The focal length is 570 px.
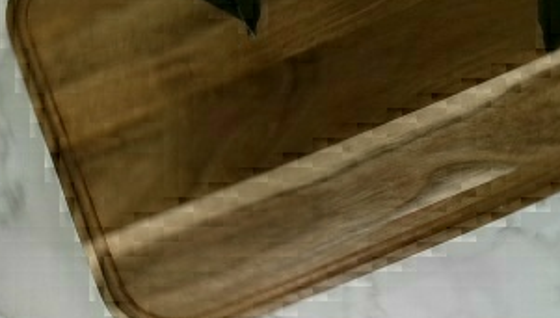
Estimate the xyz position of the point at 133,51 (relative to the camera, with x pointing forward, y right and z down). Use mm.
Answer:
(418, -107, -79)

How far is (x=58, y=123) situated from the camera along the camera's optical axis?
410 mm

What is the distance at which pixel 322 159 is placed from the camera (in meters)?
0.40

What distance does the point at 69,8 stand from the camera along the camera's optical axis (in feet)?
1.41

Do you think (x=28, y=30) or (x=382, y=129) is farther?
(x=28, y=30)

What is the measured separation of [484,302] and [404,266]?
58 mm

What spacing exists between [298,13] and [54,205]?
0.22 meters

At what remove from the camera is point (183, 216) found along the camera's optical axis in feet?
1.29

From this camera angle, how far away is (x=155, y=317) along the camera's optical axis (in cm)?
38.2

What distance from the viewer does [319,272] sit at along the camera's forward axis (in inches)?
15.14

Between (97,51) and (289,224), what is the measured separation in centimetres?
18.8

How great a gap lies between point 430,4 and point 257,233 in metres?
0.21

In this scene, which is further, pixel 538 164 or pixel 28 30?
pixel 28 30

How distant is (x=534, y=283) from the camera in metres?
0.39

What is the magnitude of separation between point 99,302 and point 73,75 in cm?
16.2

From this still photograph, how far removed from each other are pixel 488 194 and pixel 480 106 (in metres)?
0.06

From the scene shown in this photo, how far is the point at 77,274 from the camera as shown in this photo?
1.323 feet

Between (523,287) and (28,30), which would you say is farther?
(28,30)

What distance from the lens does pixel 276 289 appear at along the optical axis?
38.4 cm

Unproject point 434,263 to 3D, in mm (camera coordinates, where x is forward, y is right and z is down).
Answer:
(397, 106, 72)

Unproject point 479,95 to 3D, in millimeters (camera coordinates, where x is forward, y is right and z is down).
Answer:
(403, 140, -45)
